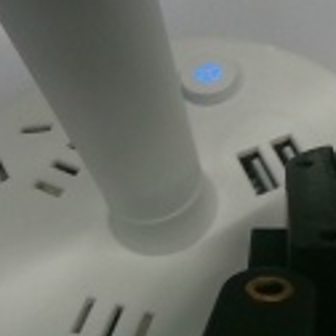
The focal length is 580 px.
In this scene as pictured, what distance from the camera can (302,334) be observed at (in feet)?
0.204

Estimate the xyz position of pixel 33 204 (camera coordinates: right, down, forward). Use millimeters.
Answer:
(-30, 8, 140)

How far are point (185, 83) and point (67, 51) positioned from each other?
7.2 cm

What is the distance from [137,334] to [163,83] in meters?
0.051

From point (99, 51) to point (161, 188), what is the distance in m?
0.036

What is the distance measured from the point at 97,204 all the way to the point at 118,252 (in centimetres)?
1.4

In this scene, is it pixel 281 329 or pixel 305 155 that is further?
pixel 305 155

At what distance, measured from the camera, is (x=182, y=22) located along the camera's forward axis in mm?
214

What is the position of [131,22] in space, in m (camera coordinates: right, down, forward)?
(-0.004, -0.020, 0.080)

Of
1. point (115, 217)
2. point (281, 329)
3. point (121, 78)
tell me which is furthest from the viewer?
point (115, 217)

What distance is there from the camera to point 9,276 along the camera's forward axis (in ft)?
0.425

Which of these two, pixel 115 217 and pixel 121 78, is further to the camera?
pixel 115 217

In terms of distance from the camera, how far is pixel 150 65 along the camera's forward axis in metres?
0.090

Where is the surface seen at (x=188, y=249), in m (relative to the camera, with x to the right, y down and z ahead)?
(0.005, 0.017, 0.125)

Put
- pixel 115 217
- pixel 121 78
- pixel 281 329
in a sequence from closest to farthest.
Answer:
pixel 281 329
pixel 121 78
pixel 115 217

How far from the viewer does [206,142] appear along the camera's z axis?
0.461ft

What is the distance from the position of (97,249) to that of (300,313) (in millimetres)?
70

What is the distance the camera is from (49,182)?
0.143 m

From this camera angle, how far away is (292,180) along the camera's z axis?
9.5cm

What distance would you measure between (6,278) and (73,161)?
0.103 ft

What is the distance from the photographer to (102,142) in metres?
0.098

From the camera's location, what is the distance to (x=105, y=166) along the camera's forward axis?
107 millimetres
